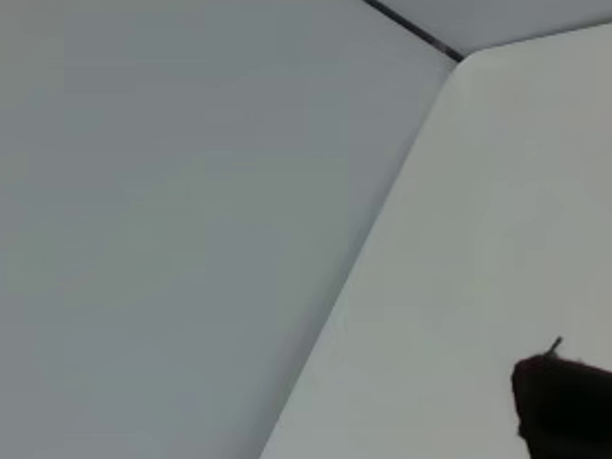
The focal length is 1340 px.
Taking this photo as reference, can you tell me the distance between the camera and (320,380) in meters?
0.80

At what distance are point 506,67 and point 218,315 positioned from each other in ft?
0.73

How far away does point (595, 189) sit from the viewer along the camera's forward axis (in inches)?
25.54

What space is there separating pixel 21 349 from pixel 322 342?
0.18 m

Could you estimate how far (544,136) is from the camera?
71.2 cm

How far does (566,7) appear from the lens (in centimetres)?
70.7

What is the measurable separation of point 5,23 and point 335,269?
25.1cm

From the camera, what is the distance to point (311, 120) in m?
0.81

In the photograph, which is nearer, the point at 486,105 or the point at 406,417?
the point at 406,417

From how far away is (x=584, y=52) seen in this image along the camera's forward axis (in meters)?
0.72

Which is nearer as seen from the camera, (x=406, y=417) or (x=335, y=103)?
(x=406, y=417)

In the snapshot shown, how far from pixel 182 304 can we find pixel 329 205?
0.366 ft

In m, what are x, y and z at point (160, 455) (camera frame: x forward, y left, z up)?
(0.787, 0.085, -0.133)

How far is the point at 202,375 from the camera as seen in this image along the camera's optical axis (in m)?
0.80

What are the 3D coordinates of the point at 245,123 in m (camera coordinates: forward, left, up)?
(0.793, 0.036, 0.063)

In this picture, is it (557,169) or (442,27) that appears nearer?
(557,169)

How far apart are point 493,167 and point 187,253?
18.4cm

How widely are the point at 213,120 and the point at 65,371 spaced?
0.555 ft

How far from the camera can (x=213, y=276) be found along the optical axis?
2.607 feet

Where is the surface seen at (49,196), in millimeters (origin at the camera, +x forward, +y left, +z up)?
(747, 144, 19)

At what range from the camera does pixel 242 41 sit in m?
0.79
